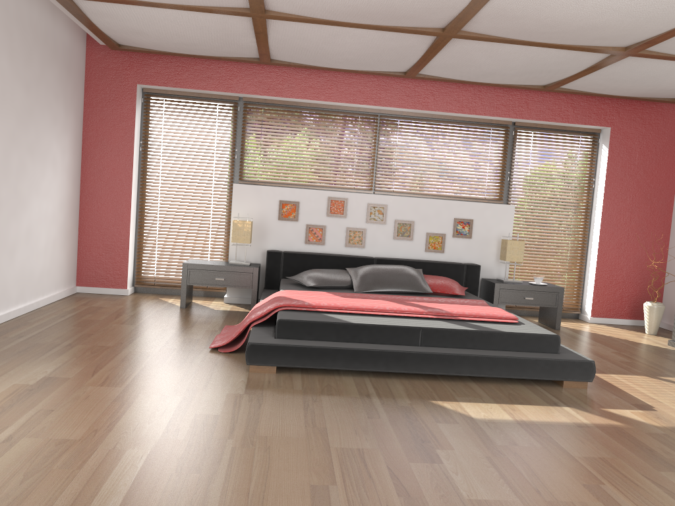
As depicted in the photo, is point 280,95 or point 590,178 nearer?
point 280,95

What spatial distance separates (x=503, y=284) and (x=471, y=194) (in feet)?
3.72

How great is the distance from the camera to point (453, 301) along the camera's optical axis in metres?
4.75

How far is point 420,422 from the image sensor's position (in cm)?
288

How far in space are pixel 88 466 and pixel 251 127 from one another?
14.7 ft

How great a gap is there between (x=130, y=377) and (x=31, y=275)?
2120 millimetres

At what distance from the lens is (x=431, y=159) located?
6256 mm

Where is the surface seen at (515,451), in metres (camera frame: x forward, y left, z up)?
(2.60, -0.79, -0.88)

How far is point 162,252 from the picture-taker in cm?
614

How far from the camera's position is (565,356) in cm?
374

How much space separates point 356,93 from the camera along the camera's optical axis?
594cm

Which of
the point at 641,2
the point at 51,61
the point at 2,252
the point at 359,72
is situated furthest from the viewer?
the point at 359,72

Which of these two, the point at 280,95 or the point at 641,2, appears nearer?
the point at 641,2

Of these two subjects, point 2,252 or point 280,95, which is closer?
point 2,252

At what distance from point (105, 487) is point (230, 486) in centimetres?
42

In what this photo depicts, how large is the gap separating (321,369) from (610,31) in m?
2.94

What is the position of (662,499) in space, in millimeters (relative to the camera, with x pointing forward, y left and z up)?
(2244, -1249, -945)

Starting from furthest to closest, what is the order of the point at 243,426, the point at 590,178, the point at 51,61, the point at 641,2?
the point at 590,178, the point at 51,61, the point at 641,2, the point at 243,426

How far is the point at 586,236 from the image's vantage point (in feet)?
21.3

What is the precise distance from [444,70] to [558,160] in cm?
193

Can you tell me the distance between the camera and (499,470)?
239 cm

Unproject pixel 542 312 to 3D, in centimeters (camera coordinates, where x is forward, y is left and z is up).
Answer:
(606, -212, -62)

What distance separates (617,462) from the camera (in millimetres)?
2570
